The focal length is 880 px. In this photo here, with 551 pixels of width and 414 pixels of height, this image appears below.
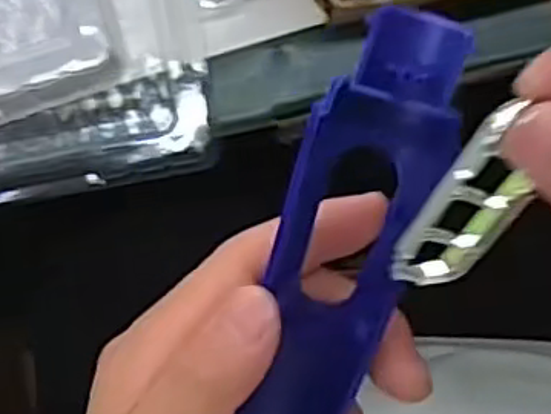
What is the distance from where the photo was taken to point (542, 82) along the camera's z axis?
191mm

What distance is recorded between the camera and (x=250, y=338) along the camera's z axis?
23.9 centimetres

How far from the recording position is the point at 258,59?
1.288 ft

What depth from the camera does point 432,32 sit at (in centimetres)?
23.4

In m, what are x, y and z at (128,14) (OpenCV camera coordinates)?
(-0.066, -0.086, 0.387)

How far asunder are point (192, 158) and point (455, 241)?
0.166m

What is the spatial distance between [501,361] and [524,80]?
30.3 cm

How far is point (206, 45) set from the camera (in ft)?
1.251

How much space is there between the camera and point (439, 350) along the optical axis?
47.7 cm

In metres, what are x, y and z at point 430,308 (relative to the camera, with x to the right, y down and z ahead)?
(0.088, 0.059, 0.516)

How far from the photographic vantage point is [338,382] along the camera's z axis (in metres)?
0.266

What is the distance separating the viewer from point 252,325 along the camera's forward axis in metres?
0.241

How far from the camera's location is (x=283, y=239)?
0.250 meters

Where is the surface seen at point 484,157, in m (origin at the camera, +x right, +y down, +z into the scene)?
(0.044, -0.011, 0.193)
